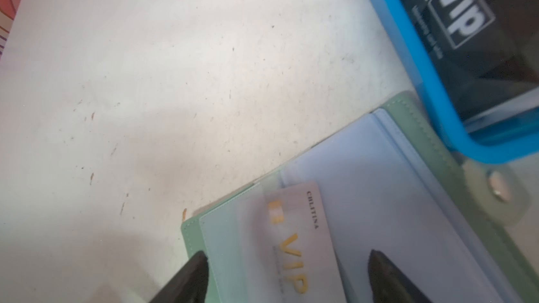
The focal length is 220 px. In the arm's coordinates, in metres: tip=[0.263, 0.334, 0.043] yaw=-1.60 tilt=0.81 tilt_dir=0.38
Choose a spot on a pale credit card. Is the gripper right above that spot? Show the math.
Pale credit card: at (293, 280)
Going straight down, the gripper lands at: (300, 251)
Offset right in the picture: about -0.004 m
Offset up in the picture: about -0.013 m
Picture right, in the arm's axes = (cos(yaw), sin(yaw)) = (cos(-1.60), sin(-1.60)) = (-0.029, -1.000)
Picture up, in the arm's axes = (-sin(yaw), cos(yaw)) = (1.000, -0.029)
Move = offset right * picture right + offset up * picture up = -0.004 * (-0.029, -1.000) + (-0.013) * (1.000, -0.029) = (-0.013, 0.004) m
Target = tip + move = (0.263, 0.334) + (-0.013, 0.004) = (0.250, 0.338) m
Distance to move = sqrt((-0.013)^2 + 0.004^2) = 0.014 m
Lined up (within 0.02 m)? 0.014 < 0.02, so yes
